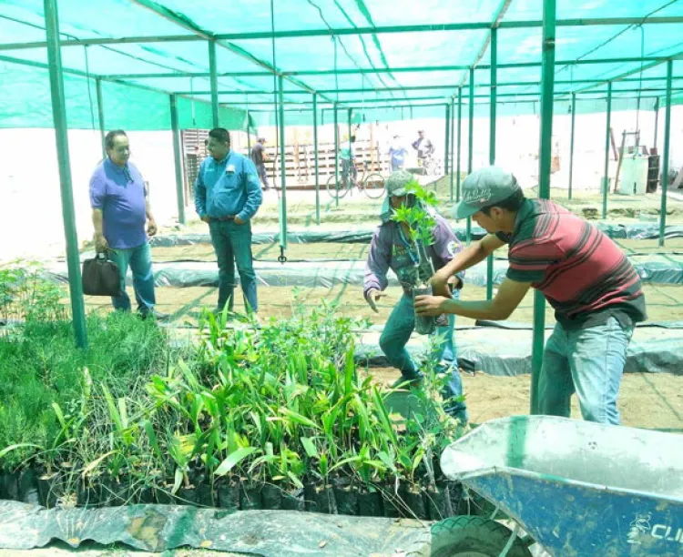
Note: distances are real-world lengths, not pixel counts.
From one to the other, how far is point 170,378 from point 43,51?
21.8ft

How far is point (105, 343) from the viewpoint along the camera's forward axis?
4.18 metres

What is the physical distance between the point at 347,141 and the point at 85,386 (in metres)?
18.0

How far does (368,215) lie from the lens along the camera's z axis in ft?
48.1

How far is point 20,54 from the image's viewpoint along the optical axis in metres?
8.71

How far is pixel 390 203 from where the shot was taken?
3.84 m

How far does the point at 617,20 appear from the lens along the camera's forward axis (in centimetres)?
574

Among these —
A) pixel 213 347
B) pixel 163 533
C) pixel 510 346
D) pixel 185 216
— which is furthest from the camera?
pixel 185 216

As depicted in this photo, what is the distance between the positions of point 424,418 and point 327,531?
674 mm

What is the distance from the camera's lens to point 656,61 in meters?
9.50

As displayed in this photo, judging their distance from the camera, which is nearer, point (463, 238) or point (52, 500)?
point (52, 500)

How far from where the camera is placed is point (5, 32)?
716 cm

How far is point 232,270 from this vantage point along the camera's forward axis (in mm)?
6352

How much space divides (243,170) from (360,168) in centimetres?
1749

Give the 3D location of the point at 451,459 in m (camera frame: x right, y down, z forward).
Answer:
(0.37, 0.61, 2.29)

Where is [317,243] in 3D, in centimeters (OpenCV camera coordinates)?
(-43, -62, 1209)

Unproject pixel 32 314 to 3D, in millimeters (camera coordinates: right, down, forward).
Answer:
(-2122, 247, 4672)

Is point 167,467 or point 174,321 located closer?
point 167,467

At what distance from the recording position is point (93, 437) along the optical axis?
11.0 feet

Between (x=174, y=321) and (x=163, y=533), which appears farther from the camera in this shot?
(x=174, y=321)

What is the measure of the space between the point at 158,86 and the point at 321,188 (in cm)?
920

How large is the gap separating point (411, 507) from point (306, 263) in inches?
254

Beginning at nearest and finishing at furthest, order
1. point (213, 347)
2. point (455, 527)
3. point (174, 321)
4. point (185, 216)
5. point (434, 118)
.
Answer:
point (455, 527)
point (213, 347)
point (174, 321)
point (185, 216)
point (434, 118)
